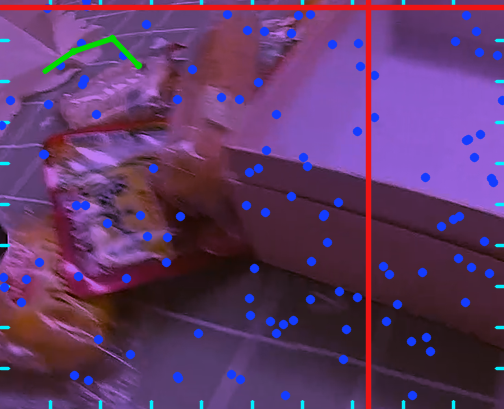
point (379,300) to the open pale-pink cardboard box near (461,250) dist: 55 millimeters.
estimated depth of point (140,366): 202 millimeters.
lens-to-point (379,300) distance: 193 millimeters.
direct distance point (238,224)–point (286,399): 78 millimeters.
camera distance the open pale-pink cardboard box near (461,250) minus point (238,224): -75 millimeters.
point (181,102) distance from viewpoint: 252 millimeters.
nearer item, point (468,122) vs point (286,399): Point (286,399).
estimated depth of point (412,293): 177 millimeters.
